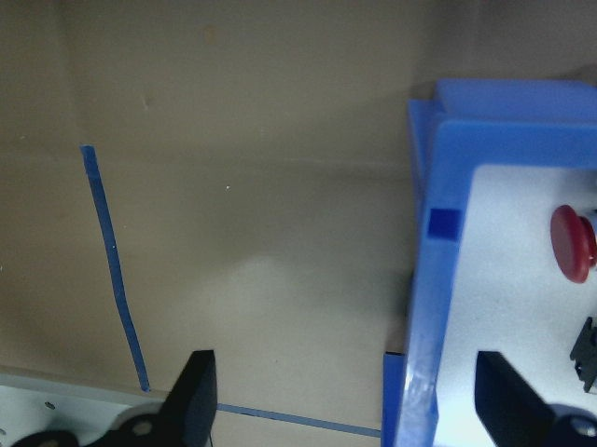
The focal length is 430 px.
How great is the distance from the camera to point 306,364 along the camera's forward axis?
353 mm

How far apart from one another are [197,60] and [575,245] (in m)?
0.229

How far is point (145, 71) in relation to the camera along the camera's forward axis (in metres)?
0.264

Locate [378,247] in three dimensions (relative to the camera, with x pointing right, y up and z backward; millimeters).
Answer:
(51, -16, -291)

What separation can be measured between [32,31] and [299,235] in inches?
8.31

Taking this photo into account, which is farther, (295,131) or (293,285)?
(293,285)

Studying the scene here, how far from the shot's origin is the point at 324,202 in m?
0.284

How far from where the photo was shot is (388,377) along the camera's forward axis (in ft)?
1.088

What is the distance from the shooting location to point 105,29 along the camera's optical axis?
0.844 ft

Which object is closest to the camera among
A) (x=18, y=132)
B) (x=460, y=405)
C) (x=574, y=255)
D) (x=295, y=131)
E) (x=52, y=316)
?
(x=574, y=255)

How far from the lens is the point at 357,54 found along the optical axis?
23.9cm

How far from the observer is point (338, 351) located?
340 millimetres

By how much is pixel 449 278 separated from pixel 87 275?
30.3 centimetres

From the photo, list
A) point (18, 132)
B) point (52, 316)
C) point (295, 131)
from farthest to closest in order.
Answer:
point (52, 316)
point (18, 132)
point (295, 131)

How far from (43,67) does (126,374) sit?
0.890ft

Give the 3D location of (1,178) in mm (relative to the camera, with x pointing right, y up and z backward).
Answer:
(-224, 34, -321)

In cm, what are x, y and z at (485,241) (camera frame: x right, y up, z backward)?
(11.5, -1.1, -27.2)

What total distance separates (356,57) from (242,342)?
0.772 ft

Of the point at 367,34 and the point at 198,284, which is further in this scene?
the point at 198,284

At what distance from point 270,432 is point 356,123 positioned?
0.986ft

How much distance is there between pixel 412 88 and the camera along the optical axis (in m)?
0.242

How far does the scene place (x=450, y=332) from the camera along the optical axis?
12.13 inches

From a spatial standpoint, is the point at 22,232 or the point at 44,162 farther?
the point at 22,232
